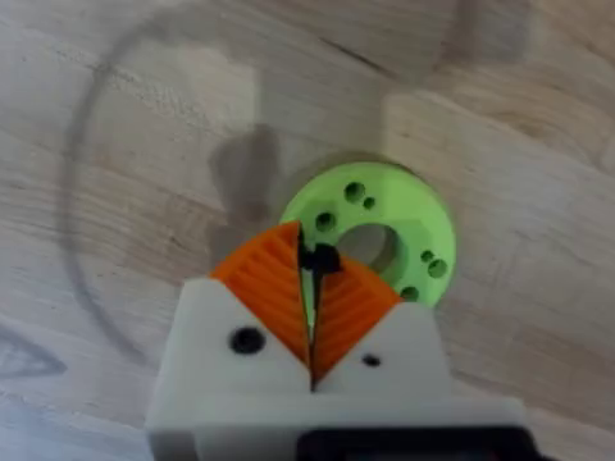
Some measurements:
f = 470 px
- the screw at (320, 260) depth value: 18.4 cm
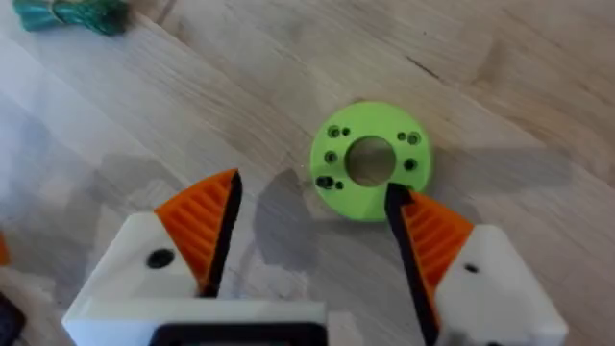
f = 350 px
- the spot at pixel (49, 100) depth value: 32.4 cm
